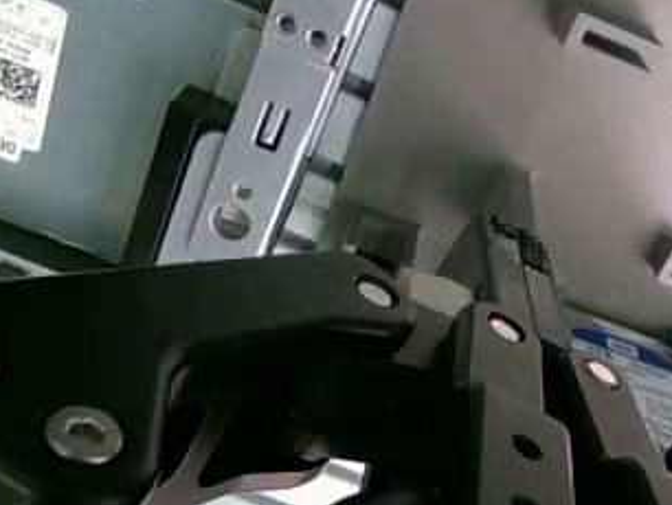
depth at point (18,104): 221mm
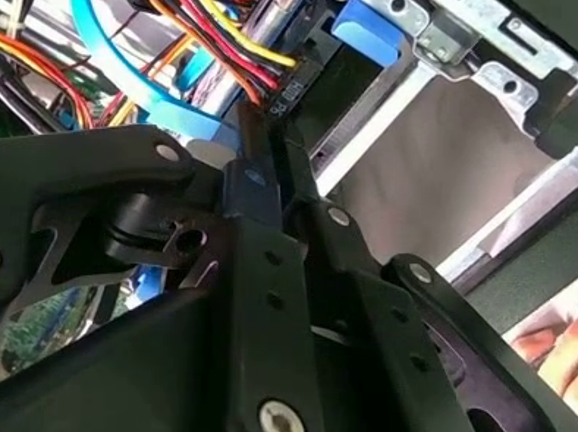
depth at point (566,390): 382mm
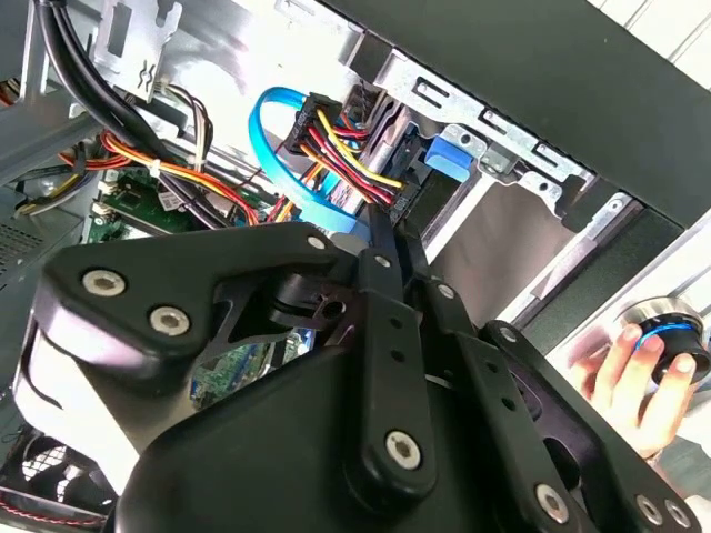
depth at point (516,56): 126mm
